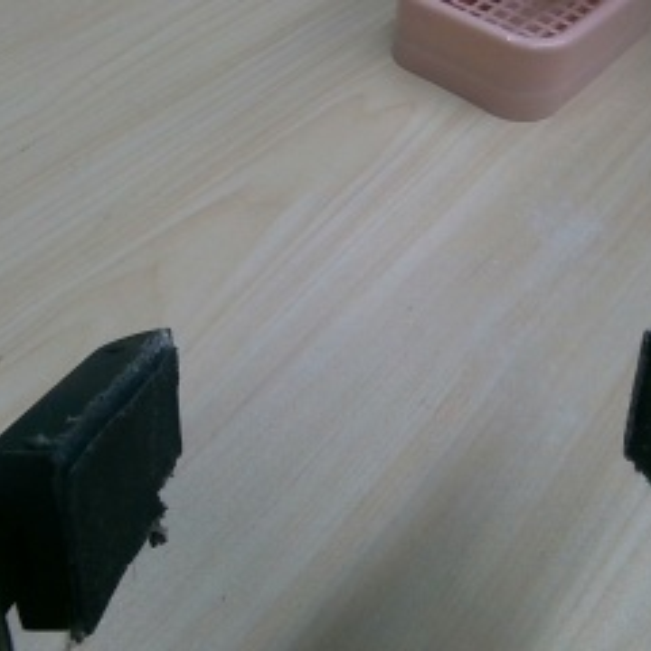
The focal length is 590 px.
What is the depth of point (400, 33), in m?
0.265
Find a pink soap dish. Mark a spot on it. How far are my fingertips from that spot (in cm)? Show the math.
Where the fingertips would meet: at (403, 364), depth ≈ 11.4 cm
Pink soap dish: at (514, 52), depth ≈ 23.3 cm
Forward = object depth - fingertip depth = 23.3 - 11.4 = 11.9 cm
Right of the fingertips ≈ 5.5 cm
Down from the fingertips ≈ -11.6 cm
Distance = √(forward² + right² + down²) = √(11.9² + 5.5² + (-11.6)²) = 17.5 cm
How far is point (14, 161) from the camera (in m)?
0.243
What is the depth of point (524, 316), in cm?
20.3
